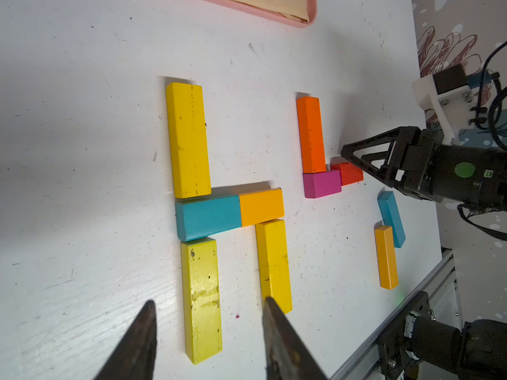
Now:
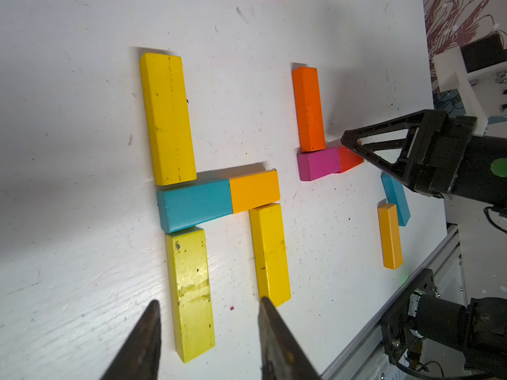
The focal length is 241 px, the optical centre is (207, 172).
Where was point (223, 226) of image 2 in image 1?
[232, 238]
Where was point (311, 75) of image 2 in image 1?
[314, 104]
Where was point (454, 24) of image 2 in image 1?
[445, 61]
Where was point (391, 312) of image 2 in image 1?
[387, 332]
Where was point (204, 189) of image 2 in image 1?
[217, 203]
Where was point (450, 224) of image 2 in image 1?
[445, 249]
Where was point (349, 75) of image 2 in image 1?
[348, 104]
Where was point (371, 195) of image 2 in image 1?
[368, 216]
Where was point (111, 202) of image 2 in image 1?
[136, 211]
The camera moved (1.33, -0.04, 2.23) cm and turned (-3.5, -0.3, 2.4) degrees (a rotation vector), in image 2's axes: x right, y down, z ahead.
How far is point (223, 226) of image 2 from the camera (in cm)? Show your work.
In image 1: (232, 238)
Lens distortion: small
With the camera's turn undone = (232, 238) rotated by (3.5, 0.3, -2.4) degrees = (235, 221)
Shift in x = 235 - 223 = 12 px
Pixels from centre = 235 - 207 = 28 px
Depth = (focal length * move right - pixels from centre * move ahead) / shift = (241 * 1.33 - 28 * 2.23) / 12 = (320.53 - 62.44) / 12 = 258.09 / 12 = 21.5 cm
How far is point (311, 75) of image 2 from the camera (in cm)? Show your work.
In image 1: (314, 104)
Lens distortion: small, but non-square pixels can throw off triangulation
Depth by eye ≈ 27.2 cm
